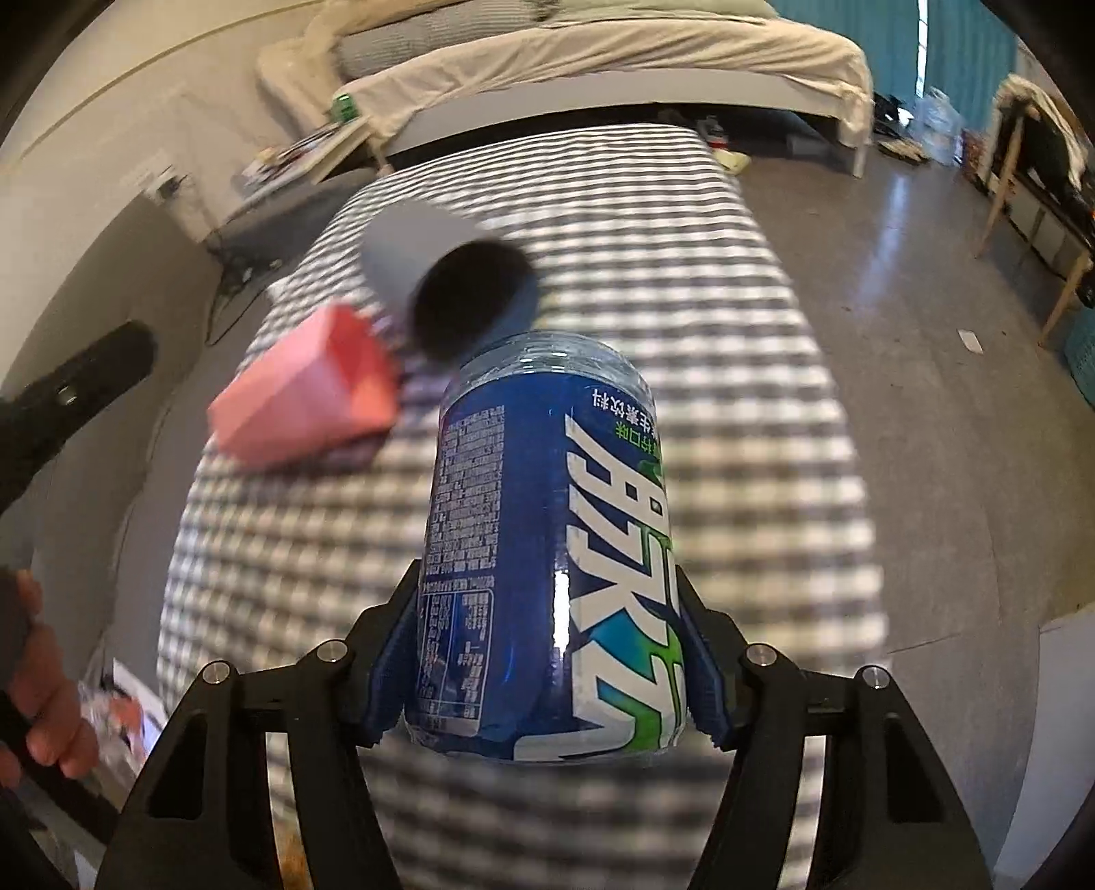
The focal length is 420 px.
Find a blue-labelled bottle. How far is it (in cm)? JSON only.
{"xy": [549, 613], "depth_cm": 7.6}
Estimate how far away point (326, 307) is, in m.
0.166
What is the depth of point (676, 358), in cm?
18.5
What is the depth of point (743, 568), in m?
0.136
